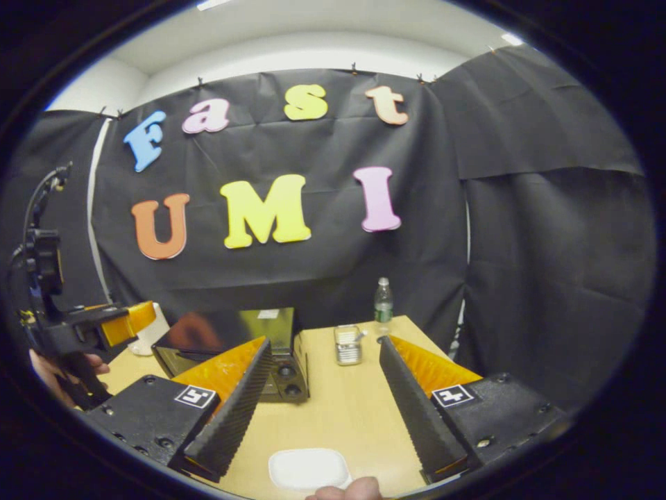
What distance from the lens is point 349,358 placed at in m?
0.55

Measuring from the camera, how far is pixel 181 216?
77.4 centimetres

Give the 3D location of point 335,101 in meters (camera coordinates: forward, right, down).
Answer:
(0.859, 0.024, -0.832)

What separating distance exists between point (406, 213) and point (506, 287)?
57.6 cm

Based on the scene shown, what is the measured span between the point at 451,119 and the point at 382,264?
3.037 ft

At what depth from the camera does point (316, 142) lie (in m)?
0.87

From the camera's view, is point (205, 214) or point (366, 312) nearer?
point (205, 214)

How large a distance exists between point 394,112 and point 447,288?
3.357 ft

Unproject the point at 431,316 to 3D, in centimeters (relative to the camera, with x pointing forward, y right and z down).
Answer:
(97.3, 49.2, 36.5)

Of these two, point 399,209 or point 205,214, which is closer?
point 205,214

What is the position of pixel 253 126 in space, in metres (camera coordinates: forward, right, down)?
(0.804, -0.347, -0.636)

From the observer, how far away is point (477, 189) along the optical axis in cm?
81.0

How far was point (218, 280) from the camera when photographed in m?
0.83

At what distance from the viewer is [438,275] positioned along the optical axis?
0.96 meters

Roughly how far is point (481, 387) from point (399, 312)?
37.51 inches

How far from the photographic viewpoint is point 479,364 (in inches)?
30.62

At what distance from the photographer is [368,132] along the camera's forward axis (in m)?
0.88

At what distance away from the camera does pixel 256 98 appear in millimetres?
781

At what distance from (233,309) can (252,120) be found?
3.149 feet

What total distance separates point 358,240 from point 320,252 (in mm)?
162
